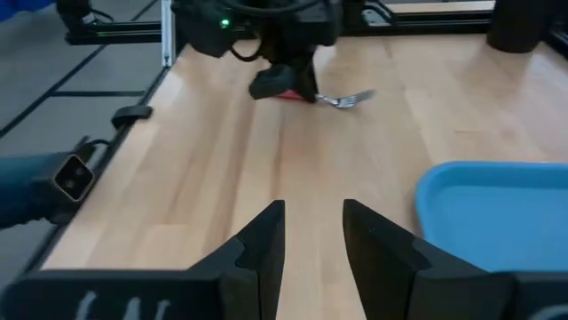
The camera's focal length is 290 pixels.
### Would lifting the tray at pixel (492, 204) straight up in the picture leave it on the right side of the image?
Yes.

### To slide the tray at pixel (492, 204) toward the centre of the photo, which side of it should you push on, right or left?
Right.

